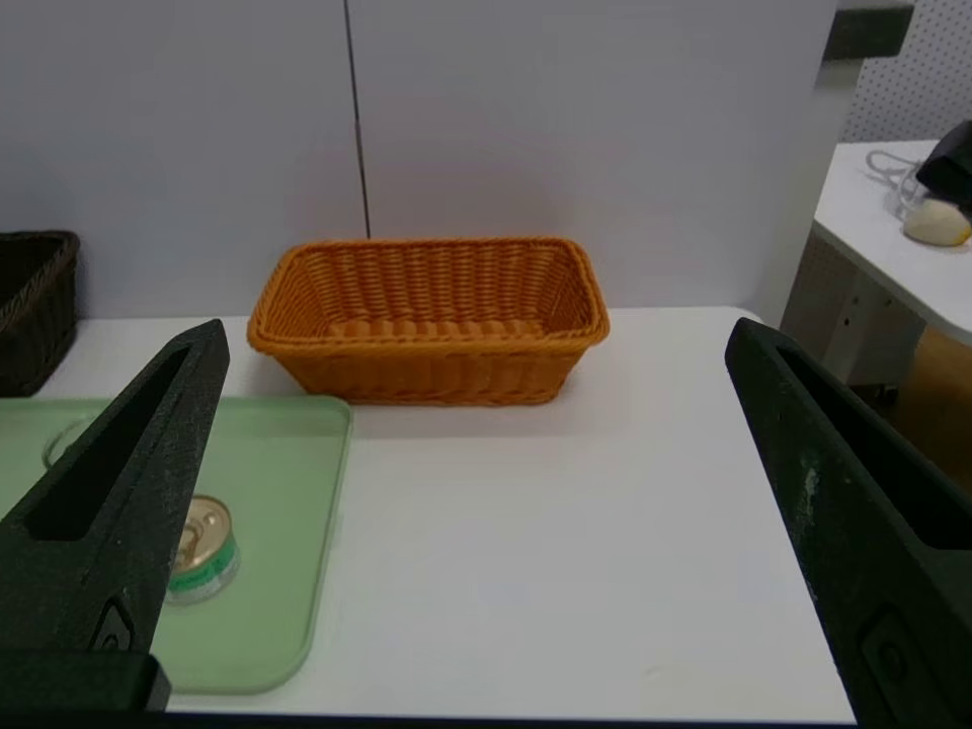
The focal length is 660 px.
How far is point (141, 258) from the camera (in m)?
0.697
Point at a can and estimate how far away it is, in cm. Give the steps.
Pixel: (204, 570)
Edge pixels: (196, 601), (221, 502)
Apparent size = sqrt((221 - 196)^2 + (601 - 502)^2) = 102 px
True size: about 6.4 cm
Depth = focal length * true size / apparent size = 660 * 6.4 / 102 = 41.4 cm
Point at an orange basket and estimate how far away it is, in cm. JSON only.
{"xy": [424, 322], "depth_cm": 68.3}
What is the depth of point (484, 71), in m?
0.572
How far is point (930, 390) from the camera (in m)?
1.722
